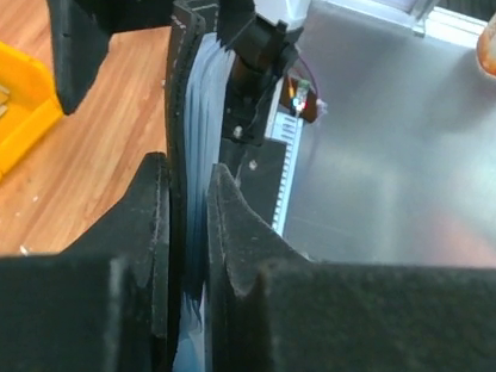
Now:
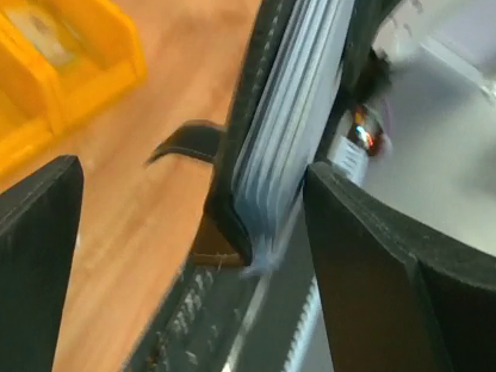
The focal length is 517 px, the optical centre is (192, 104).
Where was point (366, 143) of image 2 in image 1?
[303, 113]
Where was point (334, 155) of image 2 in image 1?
[272, 131]
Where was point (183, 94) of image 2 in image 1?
[114, 115]
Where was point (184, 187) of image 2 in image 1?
hidden
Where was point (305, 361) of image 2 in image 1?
hidden
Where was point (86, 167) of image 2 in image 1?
[32, 203]
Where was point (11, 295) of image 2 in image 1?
on the gripper
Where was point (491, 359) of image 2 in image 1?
on the gripper
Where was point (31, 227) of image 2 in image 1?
on the gripper
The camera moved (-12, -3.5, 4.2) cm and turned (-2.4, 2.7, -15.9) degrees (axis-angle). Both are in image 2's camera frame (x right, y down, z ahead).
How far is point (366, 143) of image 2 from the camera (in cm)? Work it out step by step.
Match in image 1: (303, 113)
Lens distortion: small
Without the rotation = (303, 113) rotated by (2.4, -2.7, 15.9) degrees = (274, 118)
Disparity in x = 274 - 366 = -92 px
Pixels from centre = 274 - 192 = 82 px
Depth = (focal length * move right - pixels from centre * move ahead) / disparity = (517 * (-12) - 82 * 4.2) / (-92) = (-6204 - 344.4) / (-92) = -6548.4 / (-92) = 71.2 cm
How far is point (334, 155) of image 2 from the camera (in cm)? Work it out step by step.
Match in image 1: (272, 131)
Lens distortion: small
Without the rotation = (272, 131) rotated by (2.4, -2.7, 15.9) degrees = (240, 127)
Disparity in x = 240 - 334 = -94 px
Pixels from centre = 240 - 192 = 48 px
Depth = (focal length * move right - pixels from centre * move ahead) / disparity = (517 * (-12) - 48 * 4.2) / (-94) = (-6204 - 201.6) / (-94) = -6405.6 / (-94) = 68.1 cm
